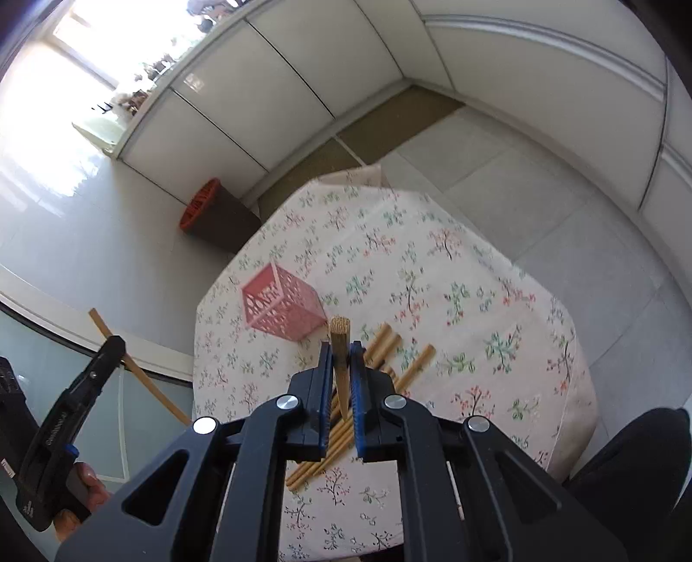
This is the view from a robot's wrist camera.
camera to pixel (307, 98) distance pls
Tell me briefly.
Roughly 36.6 inches from the viewpoint.
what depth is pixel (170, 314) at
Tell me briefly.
It's about 29.2 inches away.
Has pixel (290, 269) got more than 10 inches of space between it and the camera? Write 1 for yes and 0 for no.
1
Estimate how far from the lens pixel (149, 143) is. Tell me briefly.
Roughly 31.4 inches.
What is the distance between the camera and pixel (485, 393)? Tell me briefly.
The depth is 9.5 inches.
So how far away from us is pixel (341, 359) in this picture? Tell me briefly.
It's 4.5 inches away.
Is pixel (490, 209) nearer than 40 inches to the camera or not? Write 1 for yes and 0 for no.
1
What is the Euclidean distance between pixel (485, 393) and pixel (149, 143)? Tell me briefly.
I'd say 52.8 inches.
